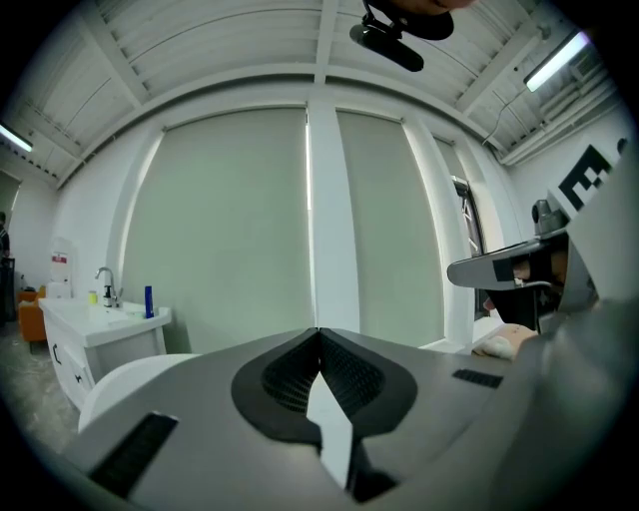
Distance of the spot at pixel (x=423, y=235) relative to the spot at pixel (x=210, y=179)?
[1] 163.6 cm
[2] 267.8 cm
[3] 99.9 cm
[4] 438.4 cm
[1]

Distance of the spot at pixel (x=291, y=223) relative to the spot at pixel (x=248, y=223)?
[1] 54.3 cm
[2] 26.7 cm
[2]

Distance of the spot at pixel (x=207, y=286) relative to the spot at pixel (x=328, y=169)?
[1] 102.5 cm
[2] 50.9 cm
[1]

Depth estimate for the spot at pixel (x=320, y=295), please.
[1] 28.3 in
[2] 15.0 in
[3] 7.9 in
[1]

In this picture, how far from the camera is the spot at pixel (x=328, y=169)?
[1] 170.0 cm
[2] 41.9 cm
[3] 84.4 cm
[3]

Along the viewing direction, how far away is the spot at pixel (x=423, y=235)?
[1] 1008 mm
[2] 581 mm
[1]

